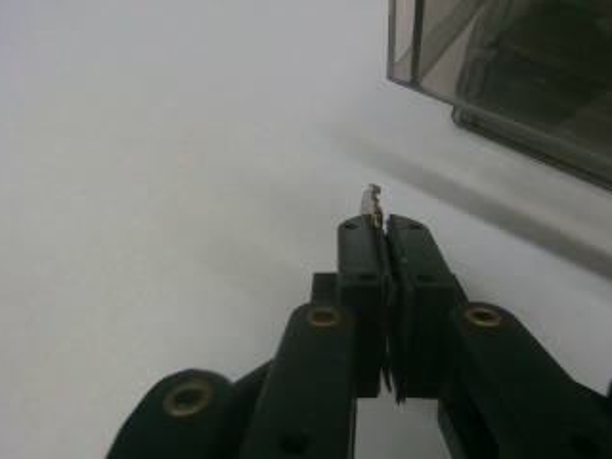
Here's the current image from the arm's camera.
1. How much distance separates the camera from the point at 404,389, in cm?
8.1 centimeters
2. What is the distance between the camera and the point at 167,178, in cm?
17.9 centimeters
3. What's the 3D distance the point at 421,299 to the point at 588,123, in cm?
11.0 centimeters
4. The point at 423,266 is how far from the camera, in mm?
82 millimeters
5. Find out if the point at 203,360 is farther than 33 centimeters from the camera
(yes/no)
No
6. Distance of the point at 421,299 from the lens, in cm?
7.5 centimeters
